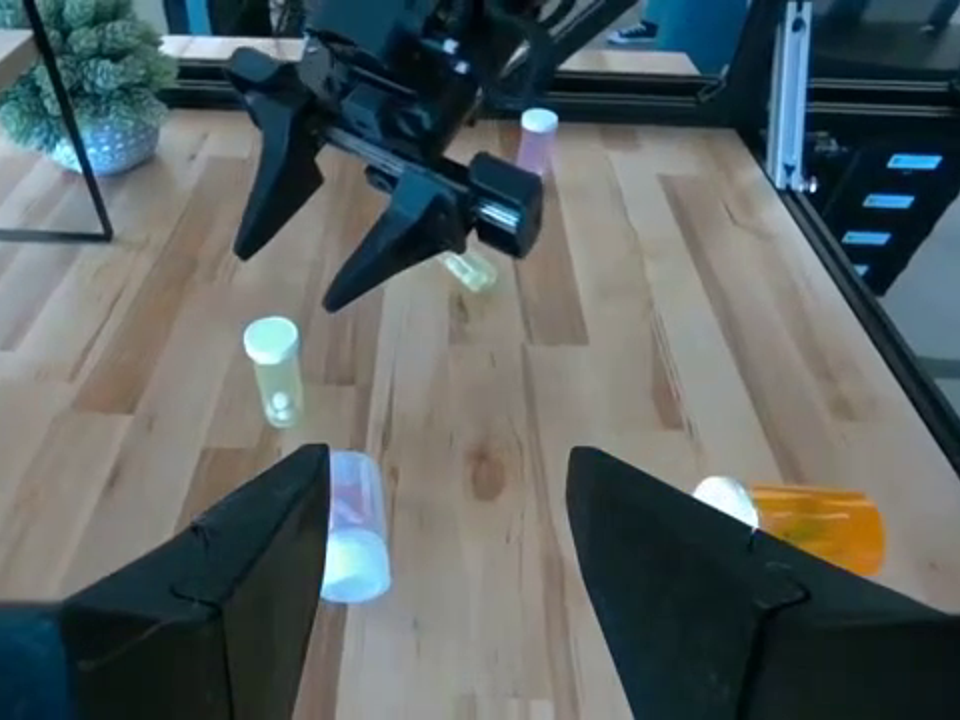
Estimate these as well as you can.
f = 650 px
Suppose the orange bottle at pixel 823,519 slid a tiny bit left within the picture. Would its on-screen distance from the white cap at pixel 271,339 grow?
No.
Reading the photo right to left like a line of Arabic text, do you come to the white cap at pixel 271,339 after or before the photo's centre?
After.
